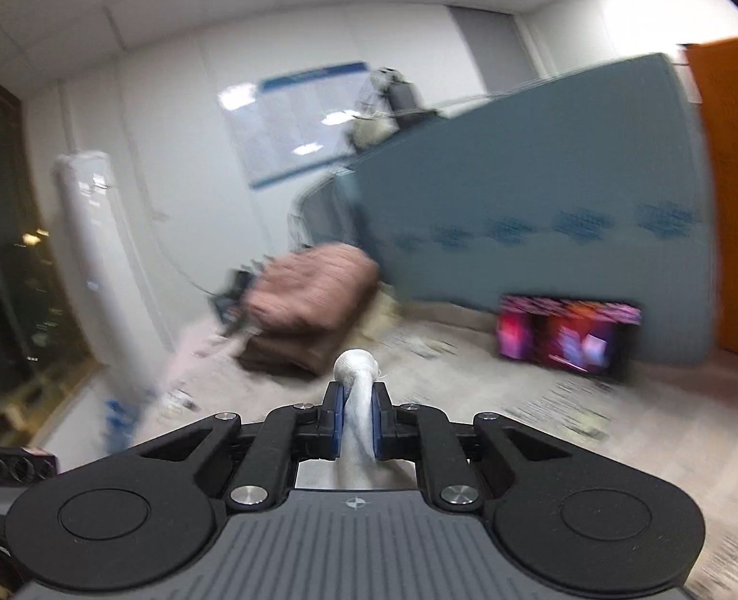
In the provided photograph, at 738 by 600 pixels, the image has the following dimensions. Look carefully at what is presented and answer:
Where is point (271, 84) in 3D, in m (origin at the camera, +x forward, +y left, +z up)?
(2.165, 0.682, 1.556)

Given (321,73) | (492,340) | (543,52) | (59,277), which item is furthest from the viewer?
(543,52)

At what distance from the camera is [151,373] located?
1.626 metres

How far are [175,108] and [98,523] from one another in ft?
8.760

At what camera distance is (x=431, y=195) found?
0.408 meters

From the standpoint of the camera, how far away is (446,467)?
0.212ft

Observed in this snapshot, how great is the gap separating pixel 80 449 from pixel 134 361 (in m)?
0.580

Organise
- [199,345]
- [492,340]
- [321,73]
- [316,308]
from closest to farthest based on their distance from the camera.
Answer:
[492,340] < [316,308] < [199,345] < [321,73]

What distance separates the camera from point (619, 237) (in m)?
0.245

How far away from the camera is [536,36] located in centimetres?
287.6

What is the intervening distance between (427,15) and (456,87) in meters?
0.800

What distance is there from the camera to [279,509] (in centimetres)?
5.3

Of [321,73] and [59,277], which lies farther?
[321,73]

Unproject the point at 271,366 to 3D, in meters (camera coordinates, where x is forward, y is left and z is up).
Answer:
(0.525, 0.148, -0.101)

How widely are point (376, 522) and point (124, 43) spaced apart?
9.503ft

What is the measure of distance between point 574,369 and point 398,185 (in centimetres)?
30.5

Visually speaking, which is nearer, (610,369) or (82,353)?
(610,369)

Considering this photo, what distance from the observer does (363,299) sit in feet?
1.709

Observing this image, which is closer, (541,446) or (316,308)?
(541,446)

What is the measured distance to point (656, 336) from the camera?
0.240 meters

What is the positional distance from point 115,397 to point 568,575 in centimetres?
231.8

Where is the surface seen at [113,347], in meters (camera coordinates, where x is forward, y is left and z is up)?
(1.740, 1.534, -0.278)

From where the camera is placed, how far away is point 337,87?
7.699ft
